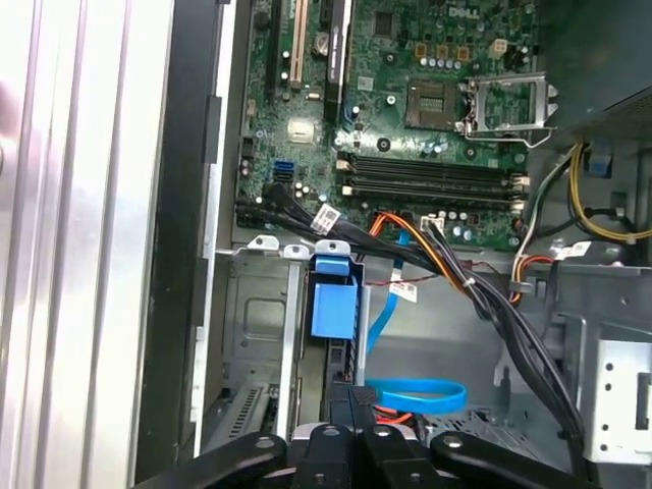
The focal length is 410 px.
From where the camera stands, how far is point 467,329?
364mm

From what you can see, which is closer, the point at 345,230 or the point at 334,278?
the point at 334,278

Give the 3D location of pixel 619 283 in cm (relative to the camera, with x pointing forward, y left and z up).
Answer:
(23.2, -17.2, -2.0)

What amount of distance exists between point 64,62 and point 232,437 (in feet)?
0.721

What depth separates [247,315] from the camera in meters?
0.357

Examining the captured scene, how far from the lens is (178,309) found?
0.184 metres

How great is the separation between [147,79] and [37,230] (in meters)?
0.085

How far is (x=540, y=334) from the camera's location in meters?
0.279

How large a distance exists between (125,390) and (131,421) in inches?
0.57

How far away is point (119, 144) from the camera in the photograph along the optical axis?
0.606 feet

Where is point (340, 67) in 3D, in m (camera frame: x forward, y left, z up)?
(0.276, -0.012, 0.124)

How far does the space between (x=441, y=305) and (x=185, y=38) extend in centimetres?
28.9

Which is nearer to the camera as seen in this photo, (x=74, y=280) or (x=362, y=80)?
(x=74, y=280)

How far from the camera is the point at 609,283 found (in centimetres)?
23.9

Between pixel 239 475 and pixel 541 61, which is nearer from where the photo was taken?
pixel 239 475

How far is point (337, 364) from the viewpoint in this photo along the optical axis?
0.206 meters

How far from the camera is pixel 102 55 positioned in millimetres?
184

